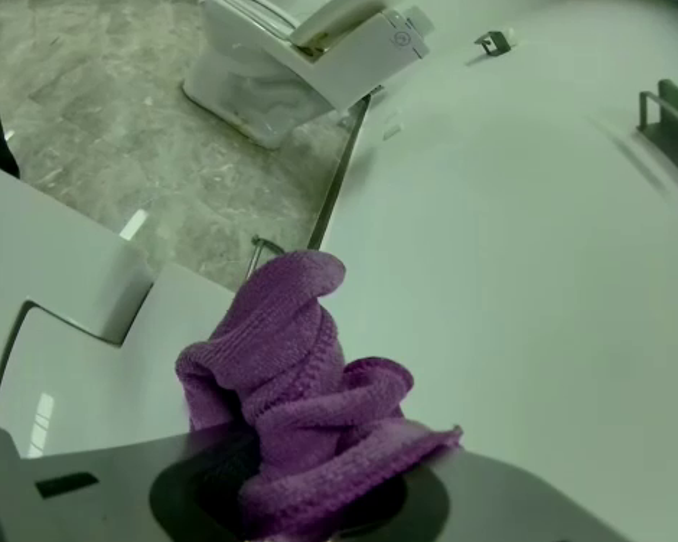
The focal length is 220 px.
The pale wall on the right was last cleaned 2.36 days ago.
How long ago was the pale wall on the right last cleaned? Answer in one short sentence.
It was last cleaned 2.36 days ago.
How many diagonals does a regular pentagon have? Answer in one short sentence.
A regular pentagon has five diagonals.
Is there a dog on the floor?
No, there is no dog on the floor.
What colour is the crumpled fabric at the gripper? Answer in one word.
Purple
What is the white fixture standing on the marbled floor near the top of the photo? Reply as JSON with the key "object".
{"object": "toilet"}
What distance is there between the spot at (279, 431) and the purple cloth at (299, 388)? Report lengths in inches.
Going straight from the spot at (279, 431) to the purple cloth at (299, 388) covers 0.7 in.
